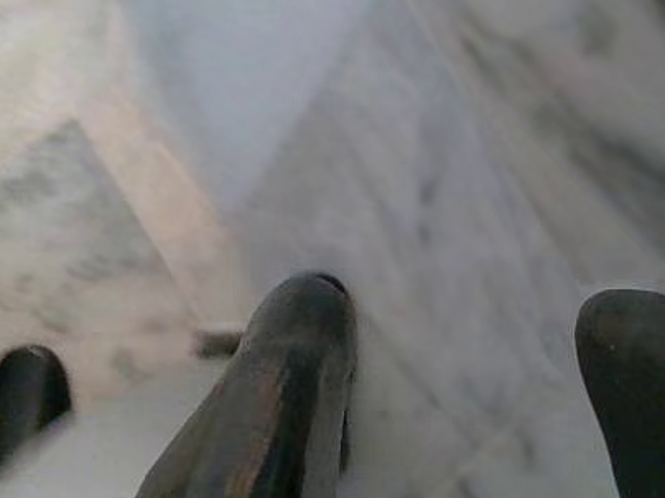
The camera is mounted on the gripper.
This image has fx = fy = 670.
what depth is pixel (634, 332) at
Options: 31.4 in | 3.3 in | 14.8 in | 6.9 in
3.3 in
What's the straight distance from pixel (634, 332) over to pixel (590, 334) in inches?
0.6 in
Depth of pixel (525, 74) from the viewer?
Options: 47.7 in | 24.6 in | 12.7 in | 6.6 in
24.6 in
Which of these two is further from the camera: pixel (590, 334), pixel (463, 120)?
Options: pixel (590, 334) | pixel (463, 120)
pixel (463, 120)
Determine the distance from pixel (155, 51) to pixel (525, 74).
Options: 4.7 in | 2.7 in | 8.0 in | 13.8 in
13.8 in
